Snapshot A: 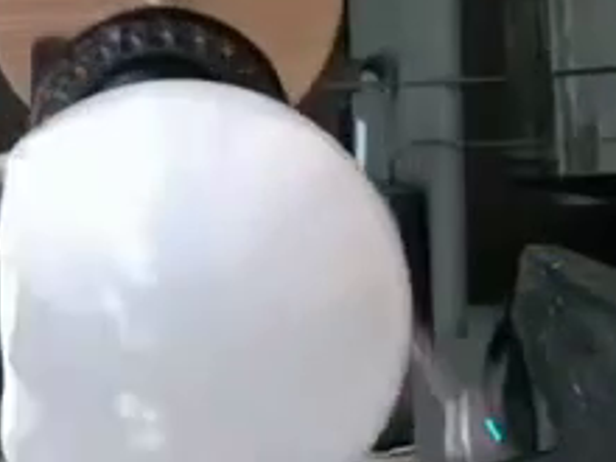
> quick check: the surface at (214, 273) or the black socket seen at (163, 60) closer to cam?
surface at (214, 273)
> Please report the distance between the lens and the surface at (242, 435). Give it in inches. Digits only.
4.9
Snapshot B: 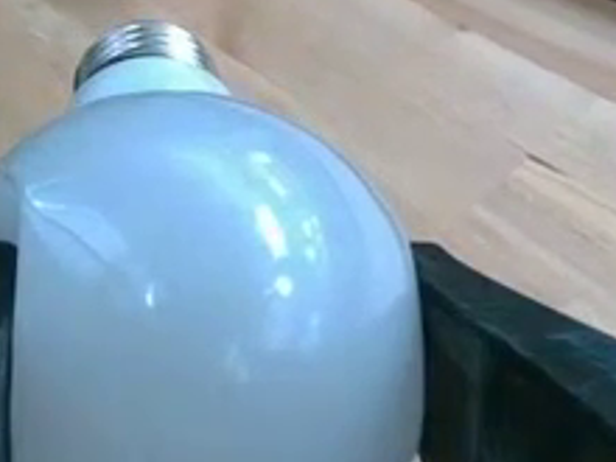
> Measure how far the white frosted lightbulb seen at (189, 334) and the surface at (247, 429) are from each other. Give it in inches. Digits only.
0.4
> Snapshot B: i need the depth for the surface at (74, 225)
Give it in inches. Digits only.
3.8
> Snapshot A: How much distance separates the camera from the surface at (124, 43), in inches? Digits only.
13.3
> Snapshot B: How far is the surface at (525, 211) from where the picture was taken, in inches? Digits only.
15.4
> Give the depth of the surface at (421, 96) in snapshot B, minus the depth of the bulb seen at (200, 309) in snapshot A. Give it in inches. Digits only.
12.7
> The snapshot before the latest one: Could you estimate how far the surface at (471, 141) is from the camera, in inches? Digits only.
33.6
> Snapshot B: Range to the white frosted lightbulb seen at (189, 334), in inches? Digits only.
3.7
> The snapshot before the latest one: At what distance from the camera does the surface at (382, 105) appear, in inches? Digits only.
42.0
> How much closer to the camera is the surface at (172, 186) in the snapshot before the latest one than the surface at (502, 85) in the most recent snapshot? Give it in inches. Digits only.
12.5
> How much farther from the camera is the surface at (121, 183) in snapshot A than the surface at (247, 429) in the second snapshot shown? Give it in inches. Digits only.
0.9
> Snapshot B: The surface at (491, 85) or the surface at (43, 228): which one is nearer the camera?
surface at (43, 228)
